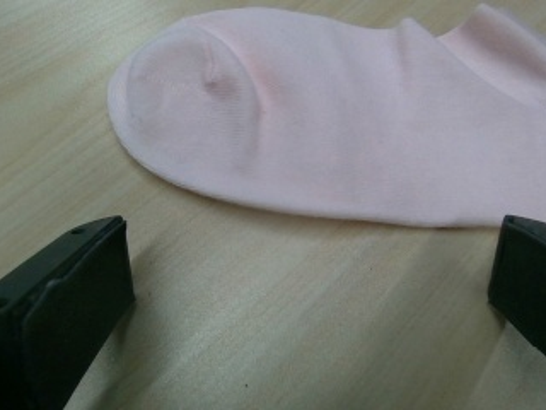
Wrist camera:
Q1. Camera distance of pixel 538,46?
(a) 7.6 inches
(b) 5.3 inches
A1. (b) 5.3 inches

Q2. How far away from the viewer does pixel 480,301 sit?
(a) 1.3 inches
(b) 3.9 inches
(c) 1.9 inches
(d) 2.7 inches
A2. (b) 3.9 inches

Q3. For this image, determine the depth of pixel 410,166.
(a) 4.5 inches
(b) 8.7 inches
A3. (a) 4.5 inches

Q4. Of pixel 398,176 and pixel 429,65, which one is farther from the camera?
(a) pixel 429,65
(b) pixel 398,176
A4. (a) pixel 429,65

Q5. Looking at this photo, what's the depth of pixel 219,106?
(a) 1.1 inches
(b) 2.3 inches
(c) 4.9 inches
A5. (c) 4.9 inches

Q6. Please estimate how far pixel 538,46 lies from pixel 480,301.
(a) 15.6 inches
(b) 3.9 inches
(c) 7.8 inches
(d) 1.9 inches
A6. (b) 3.9 inches

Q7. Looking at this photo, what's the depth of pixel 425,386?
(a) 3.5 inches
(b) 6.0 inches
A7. (a) 3.5 inches

